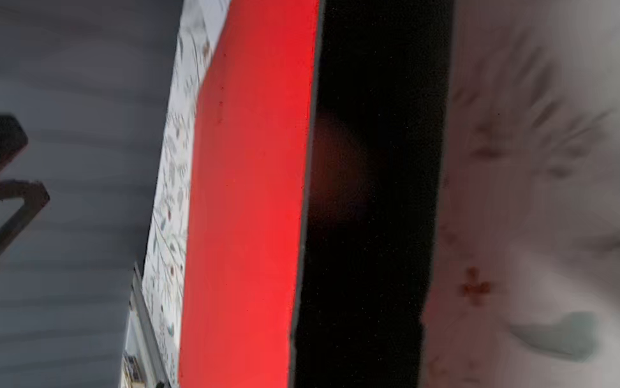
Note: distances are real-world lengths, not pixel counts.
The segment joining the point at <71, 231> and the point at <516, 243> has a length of 54 centimeters.
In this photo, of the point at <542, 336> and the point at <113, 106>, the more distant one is the point at <113, 106>.
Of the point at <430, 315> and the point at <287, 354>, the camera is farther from the point at <430, 315>.
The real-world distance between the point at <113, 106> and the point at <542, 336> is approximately 49 centimeters.
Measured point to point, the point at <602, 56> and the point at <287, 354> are 11 centimeters apart.
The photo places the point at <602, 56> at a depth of 13 centimeters.
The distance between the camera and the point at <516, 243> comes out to 14 centimeters.
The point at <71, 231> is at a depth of 53 centimeters.
